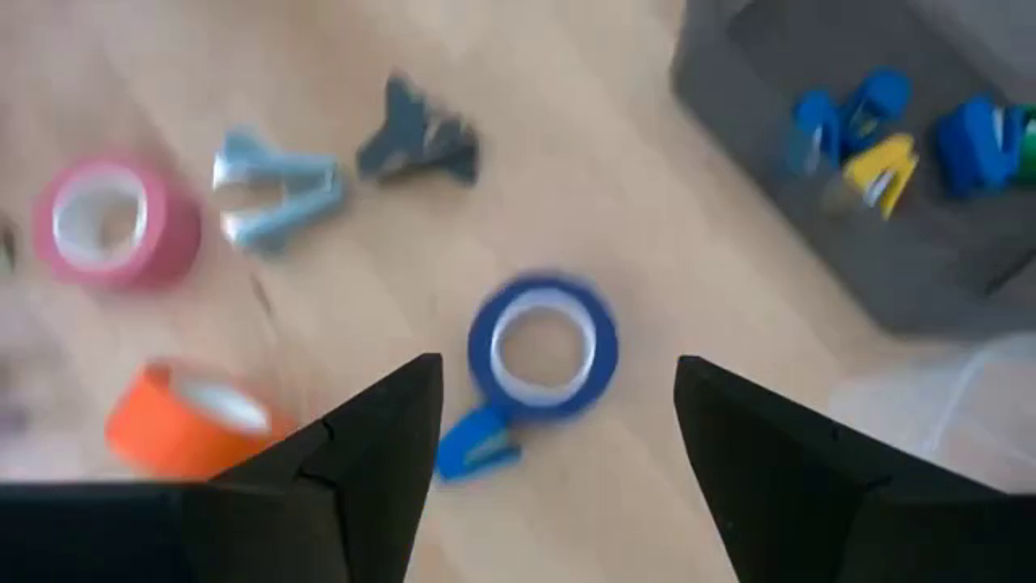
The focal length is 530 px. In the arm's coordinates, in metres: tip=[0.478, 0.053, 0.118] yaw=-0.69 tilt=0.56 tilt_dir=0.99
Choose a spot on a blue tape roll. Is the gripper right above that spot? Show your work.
Blue tape roll: pixel (544, 348)
Spot straight below the gripper: (563, 389)
Error right in the image ≈ -0.007 m
Error up in the image ≈ 0.018 m
Image right, in the arm's axes = (cos(yaw), sin(yaw)) = (cos(-0.69), sin(-0.69)) = (0.771, -0.637)
Image up, in the arm's axes = (-sin(yaw), cos(yaw)) = (0.637, 0.771)
Move = error right × image right + error up × image up = -0.007 × (0.771, -0.637) + 0.018 × (0.637, 0.771) = (0.006, 0.018) m
Goal = tip + move = (0.478, 0.053) + (0.006, 0.018) = (0.484, 0.071) m
Distance to move = √(0.006² + 0.018²) = 0.019 m
Lined up (within 0.02 m)? 0.019 < 0.02, so yes
